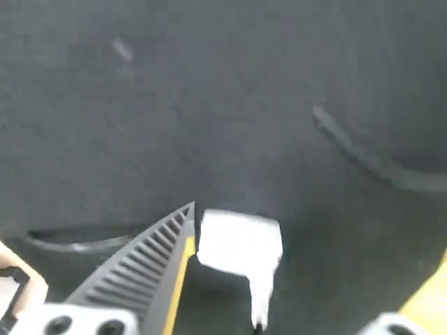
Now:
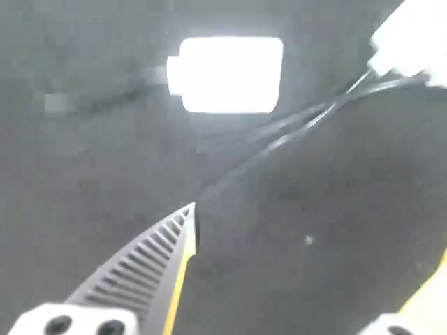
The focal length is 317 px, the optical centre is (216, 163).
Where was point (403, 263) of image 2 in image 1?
[263, 95]
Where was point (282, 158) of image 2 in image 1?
out of view
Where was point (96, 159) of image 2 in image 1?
out of view
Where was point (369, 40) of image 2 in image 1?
out of view
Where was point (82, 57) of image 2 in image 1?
out of view
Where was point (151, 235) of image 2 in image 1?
on the gripper
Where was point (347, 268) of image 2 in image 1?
[186, 101]
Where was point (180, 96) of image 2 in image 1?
out of view
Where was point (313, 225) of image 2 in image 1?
[122, 26]
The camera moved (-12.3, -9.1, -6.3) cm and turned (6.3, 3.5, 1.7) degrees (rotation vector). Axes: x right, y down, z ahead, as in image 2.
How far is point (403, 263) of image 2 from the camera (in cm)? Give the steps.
Same point in image 1: (263, 95)
Lens distortion: small
With the camera's turn undone = (263, 95) rotated by (-6.3, -3.5, -1.7) degrees = (241, 130)
Disparity in x = 241 − 403 = -162 px
Pixels from centre = 241 − 216 = 25 px
Depth = (focal length × move right − pixels from centre × move ahead) / disparity = (317 × (-12.3) − 25 × (-6.3)) / (-162) = (-3899.1 − (-157.5)) / (-162) = -3741.6 / (-162) = 23.1 cm
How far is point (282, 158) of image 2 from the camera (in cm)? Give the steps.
Same point in image 1: out of view, so can't triangulate
Estimated depth ≈ 20.1 cm
